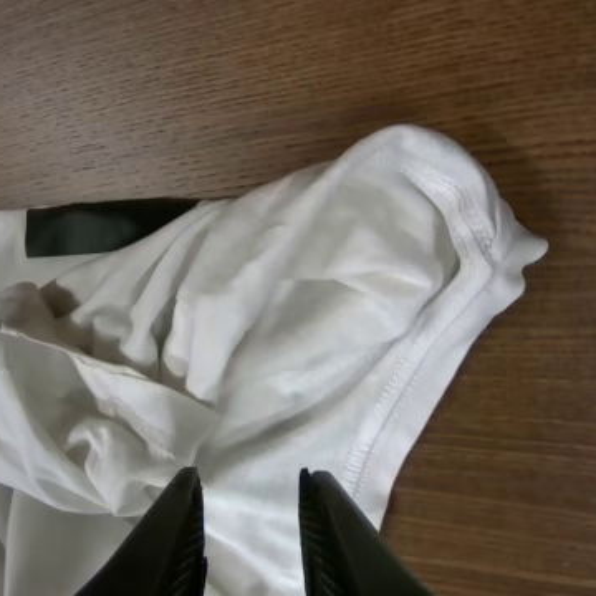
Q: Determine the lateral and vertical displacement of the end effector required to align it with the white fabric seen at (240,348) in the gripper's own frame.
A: Left by 0.009 m, down by 0.027 m.
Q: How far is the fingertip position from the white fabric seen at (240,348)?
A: 0.101 m.
